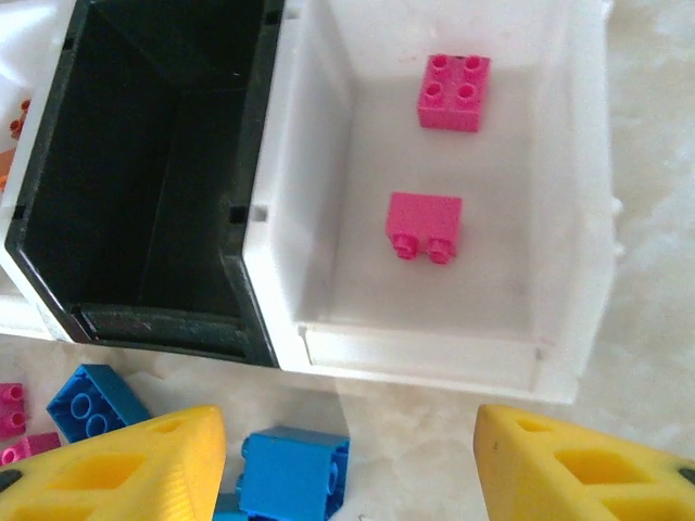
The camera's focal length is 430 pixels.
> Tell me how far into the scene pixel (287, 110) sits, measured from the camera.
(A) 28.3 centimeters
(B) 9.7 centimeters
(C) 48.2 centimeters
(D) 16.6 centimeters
(D)
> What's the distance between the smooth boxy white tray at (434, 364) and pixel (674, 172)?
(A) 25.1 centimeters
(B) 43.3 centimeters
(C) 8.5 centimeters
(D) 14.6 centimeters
(D)
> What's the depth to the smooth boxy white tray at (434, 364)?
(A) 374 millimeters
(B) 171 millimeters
(B)
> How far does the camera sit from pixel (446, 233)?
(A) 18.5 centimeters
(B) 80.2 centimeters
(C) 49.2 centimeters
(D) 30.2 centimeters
(A)
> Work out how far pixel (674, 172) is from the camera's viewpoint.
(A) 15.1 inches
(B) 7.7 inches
(B)
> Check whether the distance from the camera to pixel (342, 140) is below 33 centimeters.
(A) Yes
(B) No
(A)
